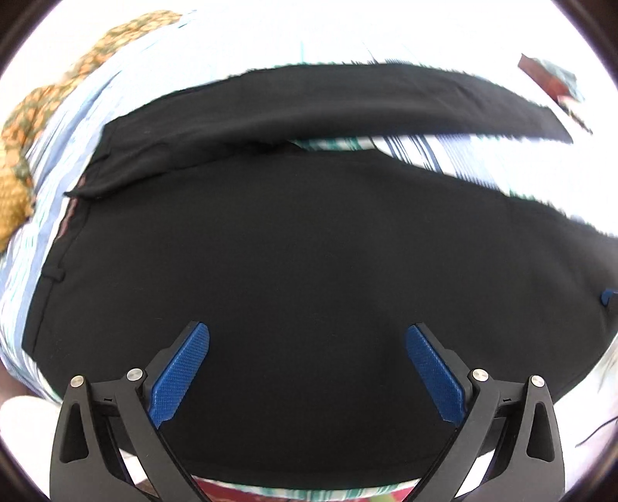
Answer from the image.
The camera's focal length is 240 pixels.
Operator: Report the depth value at point 311,121. Round it. Say it as you would aloud.
Robot: Nineteen centimetres
Operator: closer to camera: point 219,362 or point 145,185?
Robot: Point 219,362
Operator: Checking: how far is point 455,334 from my camera right now? Round it. Say it as you would aloud.
Robot: Eleven centimetres
Operator: Compute the depth of point 166,183 in camera coordinates. Round it. Say it as you would aloud.
Robot: Seventeen centimetres
